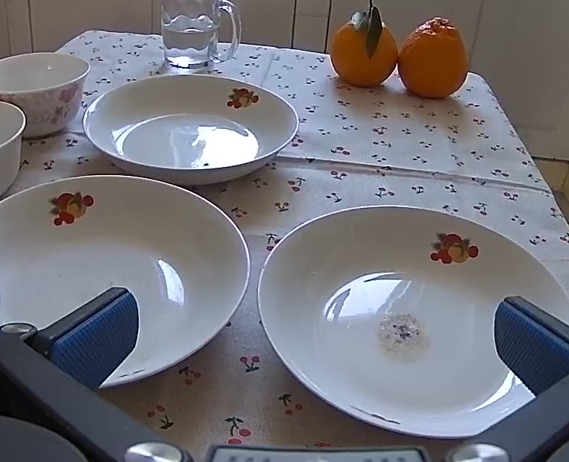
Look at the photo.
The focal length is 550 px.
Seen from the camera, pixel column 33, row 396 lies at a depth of 0.068 meters.
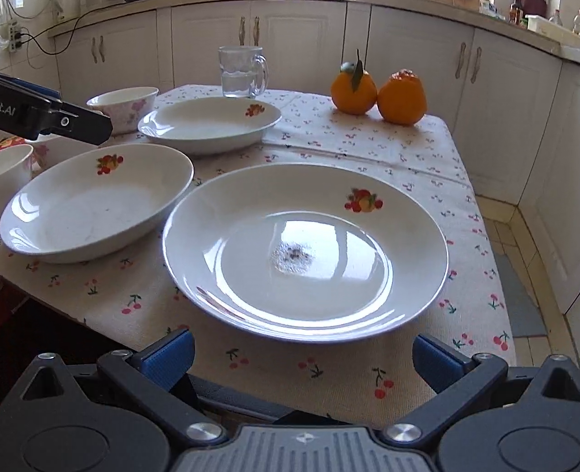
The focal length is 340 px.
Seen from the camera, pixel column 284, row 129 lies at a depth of 0.454 meters.
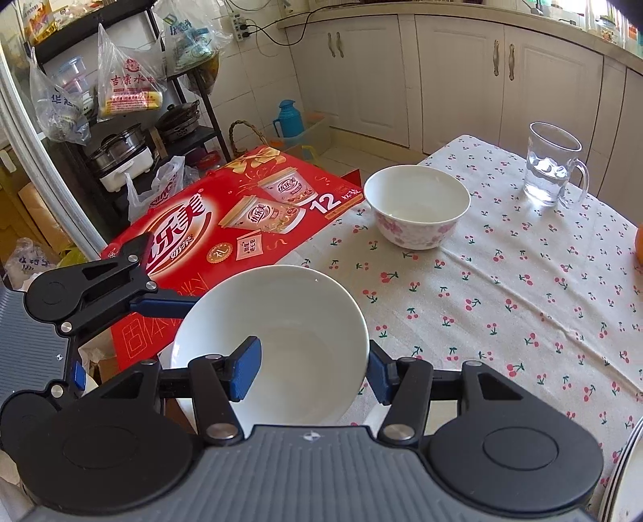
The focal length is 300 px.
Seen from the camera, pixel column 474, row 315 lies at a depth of 0.243 meters.
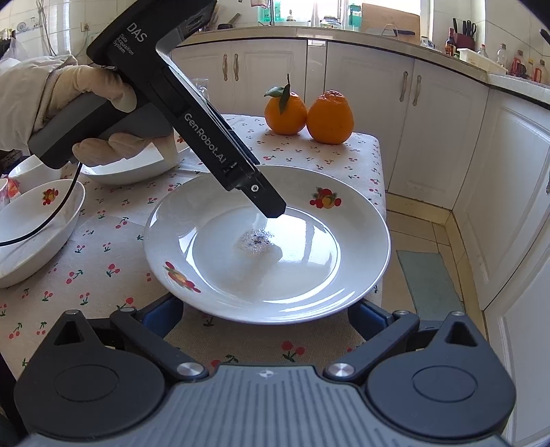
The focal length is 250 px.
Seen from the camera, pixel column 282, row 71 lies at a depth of 0.992 meters.
